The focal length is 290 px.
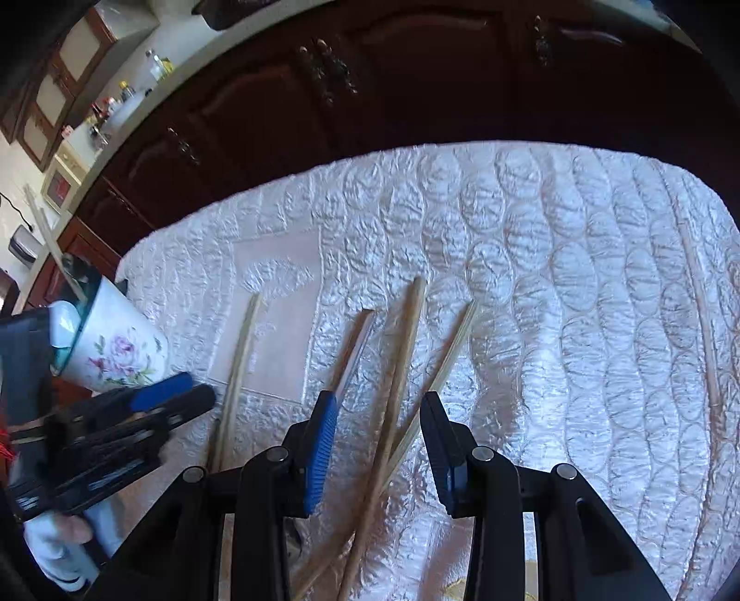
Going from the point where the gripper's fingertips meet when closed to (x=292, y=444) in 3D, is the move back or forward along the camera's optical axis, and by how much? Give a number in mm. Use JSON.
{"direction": "back", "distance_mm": 45}

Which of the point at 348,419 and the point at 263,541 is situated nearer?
the point at 263,541

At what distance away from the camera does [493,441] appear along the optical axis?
0.13 meters

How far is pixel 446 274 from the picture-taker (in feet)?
0.58

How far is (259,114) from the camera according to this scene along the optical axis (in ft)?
1.52

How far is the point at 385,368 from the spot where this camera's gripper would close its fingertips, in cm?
4.4

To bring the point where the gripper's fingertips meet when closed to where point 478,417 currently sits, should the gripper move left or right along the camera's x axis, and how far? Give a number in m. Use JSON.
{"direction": "right", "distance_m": 0.056}

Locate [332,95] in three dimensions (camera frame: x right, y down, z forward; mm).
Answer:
(-82, -472, 431)

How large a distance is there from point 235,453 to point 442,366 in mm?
154

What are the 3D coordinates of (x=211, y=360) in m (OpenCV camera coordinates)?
(-0.140, 0.027, 0.218)

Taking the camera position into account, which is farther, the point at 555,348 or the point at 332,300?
the point at 332,300

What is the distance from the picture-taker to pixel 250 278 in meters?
0.24

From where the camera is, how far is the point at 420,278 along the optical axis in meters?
0.18

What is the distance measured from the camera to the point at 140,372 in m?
0.21

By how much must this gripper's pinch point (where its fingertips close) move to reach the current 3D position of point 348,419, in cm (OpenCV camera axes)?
(-1.6, 1.7, 3.4)

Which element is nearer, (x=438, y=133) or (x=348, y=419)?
(x=348, y=419)

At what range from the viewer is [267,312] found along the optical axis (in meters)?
0.22

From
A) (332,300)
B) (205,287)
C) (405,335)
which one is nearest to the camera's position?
(405,335)

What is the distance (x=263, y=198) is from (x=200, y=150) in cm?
57.2

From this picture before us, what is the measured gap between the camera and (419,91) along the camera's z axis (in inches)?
16.16

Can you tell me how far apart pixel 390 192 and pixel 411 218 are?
26 millimetres

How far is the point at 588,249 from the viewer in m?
0.14

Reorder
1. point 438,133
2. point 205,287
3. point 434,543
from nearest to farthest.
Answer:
point 434,543 < point 205,287 < point 438,133

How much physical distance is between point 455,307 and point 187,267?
0.28 meters

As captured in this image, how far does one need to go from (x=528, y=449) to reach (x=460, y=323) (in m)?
0.08

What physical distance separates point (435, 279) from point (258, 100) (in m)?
0.59

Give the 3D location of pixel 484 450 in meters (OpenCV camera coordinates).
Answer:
(0.035, 0.038, 0.080)
